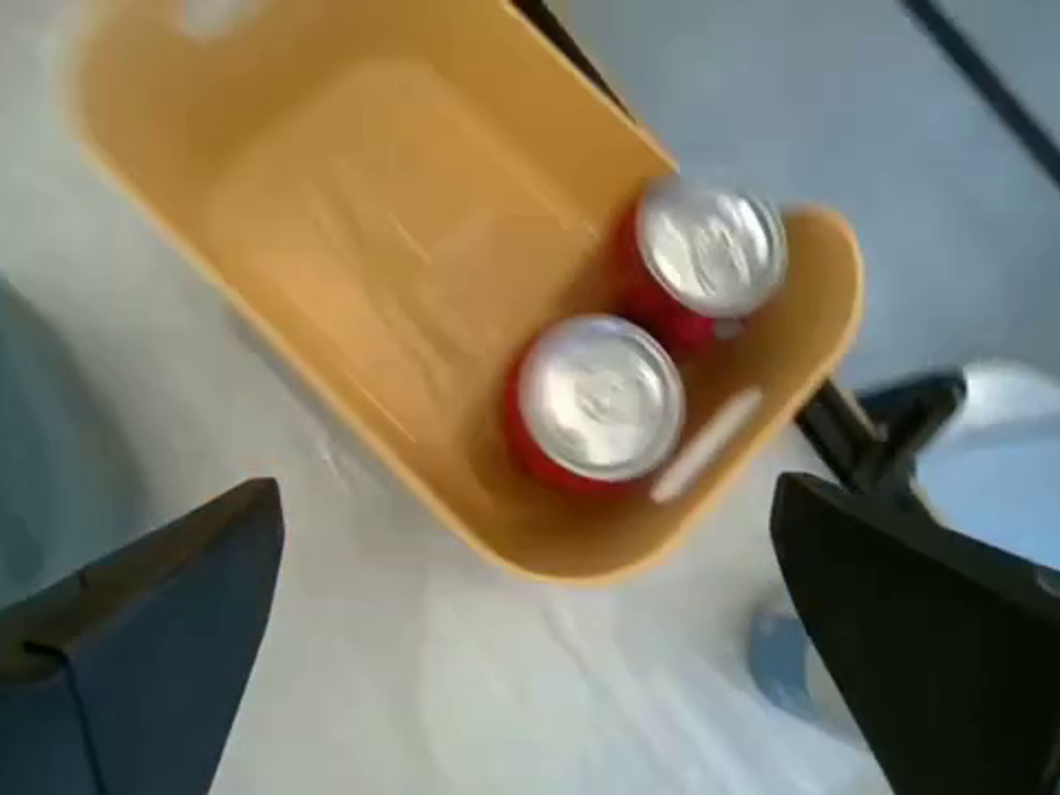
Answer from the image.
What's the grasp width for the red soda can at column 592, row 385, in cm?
About 6.0 centimeters.

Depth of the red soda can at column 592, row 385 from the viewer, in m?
About 0.241 meters.

